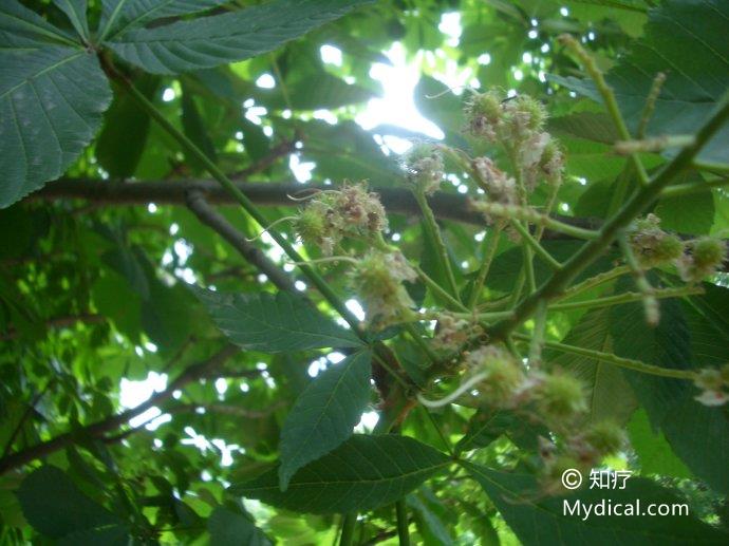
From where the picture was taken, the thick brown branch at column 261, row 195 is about 0.715 m away.
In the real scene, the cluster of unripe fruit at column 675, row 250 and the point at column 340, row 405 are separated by 0.132 m, point to point.
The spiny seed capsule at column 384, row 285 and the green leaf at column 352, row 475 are 0.099 m apart.
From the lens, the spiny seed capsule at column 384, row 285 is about 0.408 m away.
